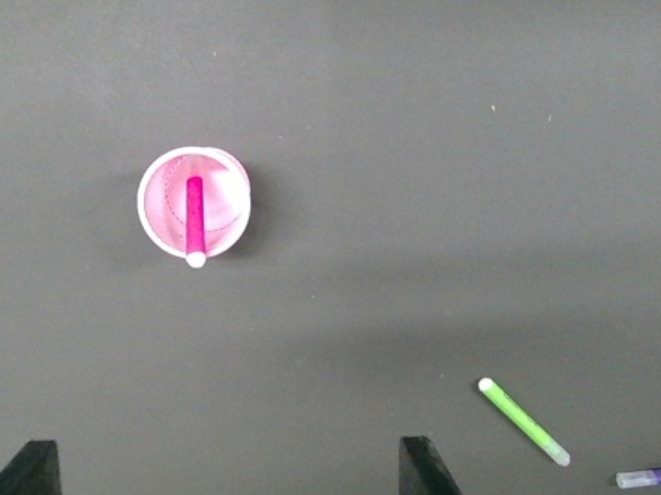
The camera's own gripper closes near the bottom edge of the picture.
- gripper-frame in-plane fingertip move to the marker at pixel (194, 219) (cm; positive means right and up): (-5.0, 6.5)
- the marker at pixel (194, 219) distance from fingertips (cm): 31.9
